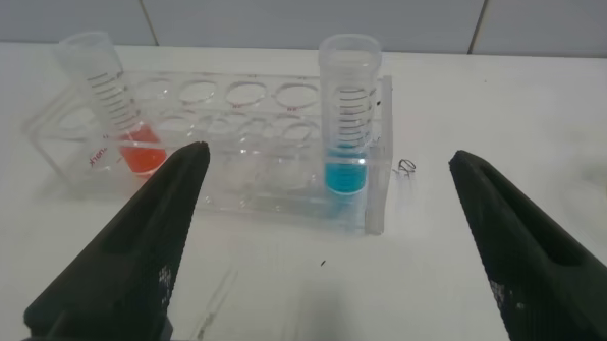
I want to know how far pixel column 216, row 316 is from the camera. Answer in a sentence.
The camera is separated from pixel column 216, row 316 by 8 in.

Pixel column 573, row 230 further away than pixel column 470, row 188?
yep

Could you estimate how far pixel column 552, row 195 is from the camera? Answer in a sentence.
The image puts pixel column 552, row 195 at a depth of 10 in.

Straight-line distance, pixel column 369, row 332 to pixel column 442, row 154? Answer in a sentence.
The Euclidean distance from pixel column 369, row 332 to pixel column 442, row 154 measures 6 in.

How far away does pixel column 369, row 332 sit from the point where this was shot? Answer in a sentence.
The range from the camera to pixel column 369, row 332 is 7 in.

Please tell me whether pixel column 442, row 154 or pixel column 42, row 4 is farther from the camera. Answer in a sentence.
Of pixel column 442, row 154 and pixel column 42, row 4, the one sitting further away is pixel column 42, row 4.

Estimate the true distance between pixel column 470, row 188 and pixel column 552, row 195. Answer in a sentence.
A string stretched from pixel column 470, row 188 to pixel column 552, row 195 would measure 7 in.

